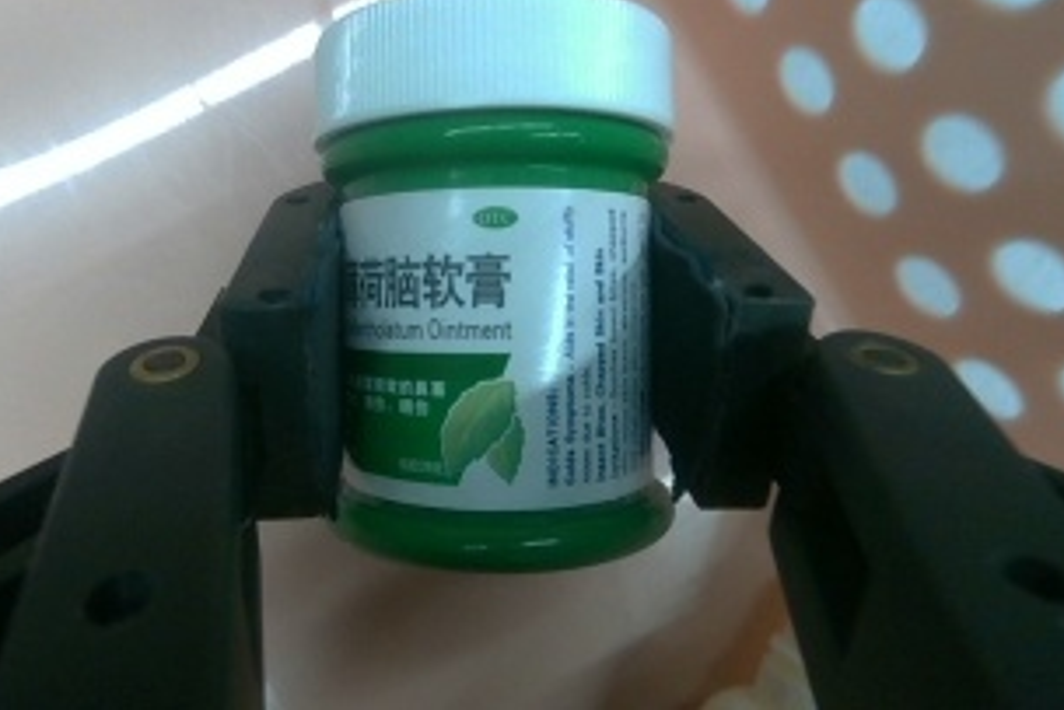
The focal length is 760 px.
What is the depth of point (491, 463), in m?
0.081
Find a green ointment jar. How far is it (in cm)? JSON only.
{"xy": [491, 85], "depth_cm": 7.5}
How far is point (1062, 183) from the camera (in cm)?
7.2
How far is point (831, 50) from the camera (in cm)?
8.9
